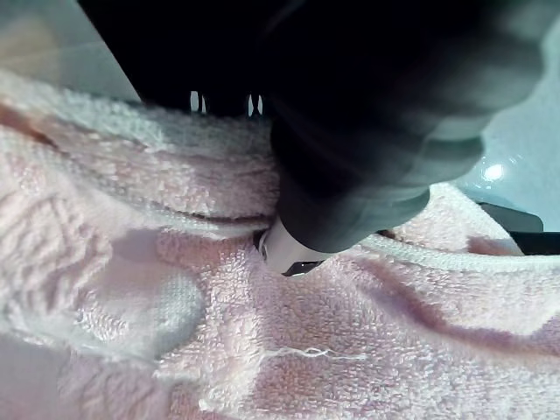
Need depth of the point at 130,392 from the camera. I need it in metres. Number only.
0.113

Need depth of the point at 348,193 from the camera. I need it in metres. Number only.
0.069

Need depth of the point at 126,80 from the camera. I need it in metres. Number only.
0.140

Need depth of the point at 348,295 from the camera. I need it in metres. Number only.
0.106

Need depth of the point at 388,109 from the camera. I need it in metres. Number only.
0.048

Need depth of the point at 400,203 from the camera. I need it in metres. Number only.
0.075

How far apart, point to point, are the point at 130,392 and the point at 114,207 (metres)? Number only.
0.080

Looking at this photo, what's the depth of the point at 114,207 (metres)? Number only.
0.100

